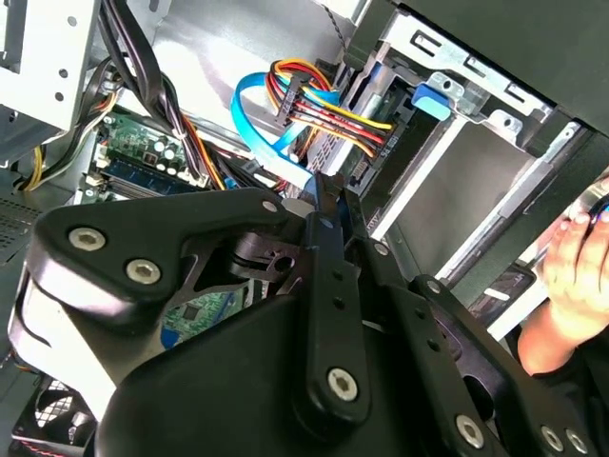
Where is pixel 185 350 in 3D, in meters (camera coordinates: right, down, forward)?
(-0.021, 0.022, 0.066)

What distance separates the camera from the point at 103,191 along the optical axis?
0.317 m

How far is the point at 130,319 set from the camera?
0.066 m

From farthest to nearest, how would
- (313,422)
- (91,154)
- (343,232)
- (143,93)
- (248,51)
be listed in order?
(91,154), (248,51), (143,93), (343,232), (313,422)

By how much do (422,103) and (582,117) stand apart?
66 mm

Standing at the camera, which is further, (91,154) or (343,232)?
(91,154)

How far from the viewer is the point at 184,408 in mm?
56

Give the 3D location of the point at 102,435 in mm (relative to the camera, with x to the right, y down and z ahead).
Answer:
(-28, 29, 52)

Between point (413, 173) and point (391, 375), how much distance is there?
127 mm

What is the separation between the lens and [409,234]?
0.290 metres

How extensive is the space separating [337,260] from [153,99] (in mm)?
175

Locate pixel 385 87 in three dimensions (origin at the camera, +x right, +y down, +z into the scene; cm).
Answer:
(3.8, -6.4, 17.2)

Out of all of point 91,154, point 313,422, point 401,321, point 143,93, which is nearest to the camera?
point 313,422

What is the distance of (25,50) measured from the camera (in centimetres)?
14.0

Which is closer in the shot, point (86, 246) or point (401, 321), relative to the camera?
point (86, 246)

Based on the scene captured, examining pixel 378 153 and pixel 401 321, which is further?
pixel 378 153

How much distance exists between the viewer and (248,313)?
0.263ft

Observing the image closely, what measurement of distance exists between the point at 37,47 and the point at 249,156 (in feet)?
0.647

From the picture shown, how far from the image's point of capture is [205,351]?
0.218 feet

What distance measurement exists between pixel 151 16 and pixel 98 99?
0.251 feet

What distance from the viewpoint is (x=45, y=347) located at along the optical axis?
7.3cm

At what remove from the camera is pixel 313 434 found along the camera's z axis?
0.061 meters

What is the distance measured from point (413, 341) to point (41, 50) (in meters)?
0.164
